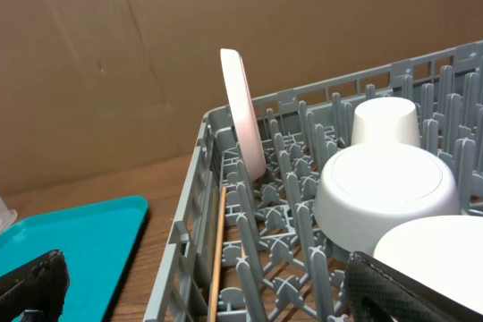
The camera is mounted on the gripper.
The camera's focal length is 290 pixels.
What's the lateral misalignment of the small white cup near [385, 123] relative to the jaws in m? Digits only. Count right as positive.
Answer:
0.183
I'm aiming for the teal tray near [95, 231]: left or right from here?
Answer:
left
Along the approach direction, how far must the gripper still advance to reach the small white cup near [385, 123] in m? Digits only.
Answer:
0.213
